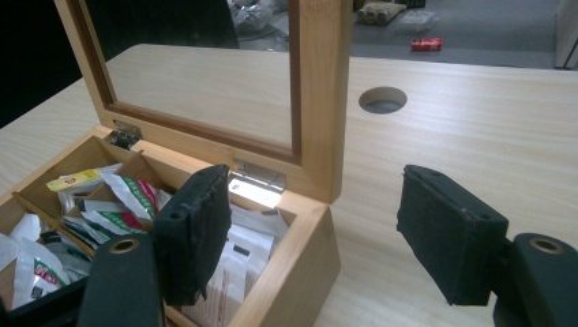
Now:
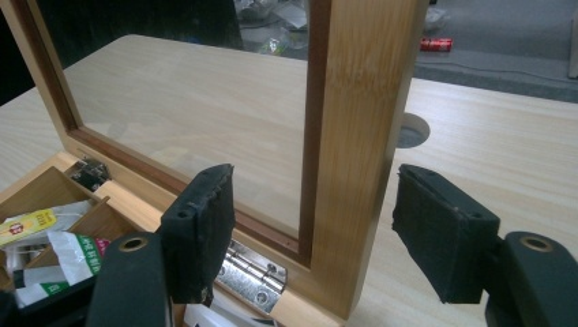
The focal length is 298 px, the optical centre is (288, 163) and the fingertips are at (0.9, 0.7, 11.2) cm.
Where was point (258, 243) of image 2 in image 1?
[263, 157]
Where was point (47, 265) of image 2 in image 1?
[100, 199]
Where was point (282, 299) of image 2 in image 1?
[283, 196]
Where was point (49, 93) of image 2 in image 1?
[93, 78]
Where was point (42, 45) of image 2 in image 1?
[91, 43]
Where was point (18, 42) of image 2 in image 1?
[71, 41]
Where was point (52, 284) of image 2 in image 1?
[105, 212]
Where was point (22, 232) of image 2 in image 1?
[75, 182]
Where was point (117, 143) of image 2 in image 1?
[148, 109]
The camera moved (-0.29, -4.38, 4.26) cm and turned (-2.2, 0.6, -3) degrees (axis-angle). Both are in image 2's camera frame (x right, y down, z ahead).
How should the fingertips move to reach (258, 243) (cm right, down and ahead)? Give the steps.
In image 1: (263, 157)
Lens distortion: small
Without the rotation = (263, 157) rotated by (2.2, -0.6, 3) degrees = (260, 144)
Shift in y = 144 - 243 = -99 px
Pixels from centre = 144 - 163 = -19 px
Depth = (focal length * move down - pixels from centre * move ahead) / shift = (298 * (-4.38) - (-19) * 4.26) / (-99) = (-1305.24 - (-80.94)) / (-99) = -1224.3 / (-99) = 12.4 cm
Right of the camera = (x - centre x) * depth / focal length = (258 - 288) * 12.4 / 298 = -1.2 cm
Down from the camera = (y - centre y) * depth / focal length = (243 - 163) * 12.4 / 298 = 3.3 cm
Offset = (right, down, depth) - fingertips = (-1.2, 3.3, 12.4) - (0.9, 0.7, 11.2) = (-2.1, 2.6, 1.2) cm
Between the fingers? no
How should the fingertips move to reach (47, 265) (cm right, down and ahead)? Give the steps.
In image 1: (100, 199)
Lens distortion: small
Without the rotation = (100, 199) rotated by (2.2, -0.6, 3) degrees = (95, 178)
Shift in y = 178 - 265 = -87 px
Pixels from centre = 178 - 163 = 15 px
Depth = (focal length * move down - pixels from centre * move ahead) / shift = (298 * (-4.38) - 15 * 4.26) / (-87) = (-1305.24 - 63.9) / (-87) = -1369.14 / (-87) = 15.7 cm
Right of the camera: about -12.9 cm
Down from the camera: about 5.4 cm
Offset = (right, down, depth) - fingertips = (-12.9, 5.4, 15.7) - (0.9, 0.7, 11.2) = (-13.8, 4.7, 4.5) cm
Between the fingers? no
